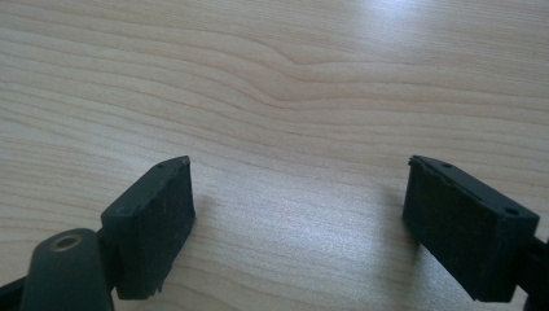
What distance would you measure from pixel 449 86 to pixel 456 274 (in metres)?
0.095

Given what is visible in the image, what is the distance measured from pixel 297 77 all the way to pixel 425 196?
3.21 inches

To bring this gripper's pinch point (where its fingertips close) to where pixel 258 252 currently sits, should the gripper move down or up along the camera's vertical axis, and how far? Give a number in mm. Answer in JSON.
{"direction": "down", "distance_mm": 25}

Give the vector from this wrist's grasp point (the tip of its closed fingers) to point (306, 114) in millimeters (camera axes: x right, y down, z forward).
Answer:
(6, -27, 13)

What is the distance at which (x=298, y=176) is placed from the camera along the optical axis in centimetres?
11.1

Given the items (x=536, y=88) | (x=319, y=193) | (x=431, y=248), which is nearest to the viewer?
(x=431, y=248)

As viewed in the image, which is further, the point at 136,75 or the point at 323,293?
the point at 136,75

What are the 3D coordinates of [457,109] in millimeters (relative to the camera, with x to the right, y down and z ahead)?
(83, -21, 125)

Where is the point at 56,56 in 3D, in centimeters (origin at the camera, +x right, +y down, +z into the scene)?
(-11.4, -5.2, 14.6)

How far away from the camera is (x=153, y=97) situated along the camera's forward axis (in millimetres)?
132

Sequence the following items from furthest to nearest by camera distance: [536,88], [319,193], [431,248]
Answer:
[536,88], [319,193], [431,248]

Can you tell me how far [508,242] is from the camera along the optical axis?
0.195 ft

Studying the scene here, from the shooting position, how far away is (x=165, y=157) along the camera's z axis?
4.56 inches

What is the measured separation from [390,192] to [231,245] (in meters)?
0.062

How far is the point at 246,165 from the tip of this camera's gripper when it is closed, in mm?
20

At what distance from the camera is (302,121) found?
0.123 m

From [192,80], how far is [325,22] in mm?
80

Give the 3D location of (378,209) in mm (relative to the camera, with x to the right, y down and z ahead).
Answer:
(39, 20, 104)

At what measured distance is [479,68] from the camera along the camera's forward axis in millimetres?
137

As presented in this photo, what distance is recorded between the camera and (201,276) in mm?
93

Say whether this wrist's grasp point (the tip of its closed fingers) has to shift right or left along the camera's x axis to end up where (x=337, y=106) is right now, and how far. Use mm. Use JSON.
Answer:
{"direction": "right", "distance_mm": 20}

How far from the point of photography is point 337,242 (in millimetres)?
98

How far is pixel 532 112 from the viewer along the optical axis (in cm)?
12.3

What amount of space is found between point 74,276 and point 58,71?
0.438 feet

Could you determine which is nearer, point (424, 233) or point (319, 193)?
point (424, 233)

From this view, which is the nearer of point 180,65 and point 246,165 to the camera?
point 246,165

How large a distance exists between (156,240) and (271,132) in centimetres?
6.7
